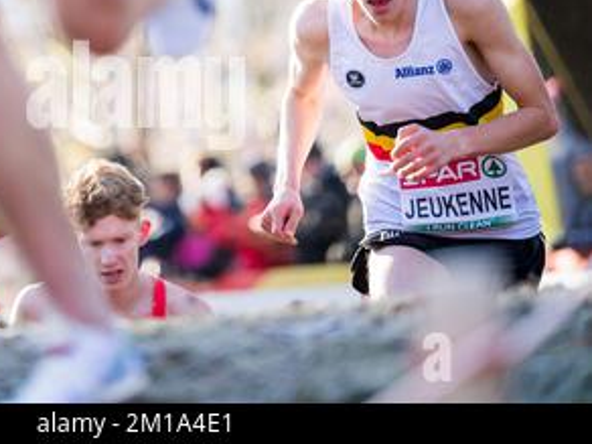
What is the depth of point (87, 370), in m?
3.363
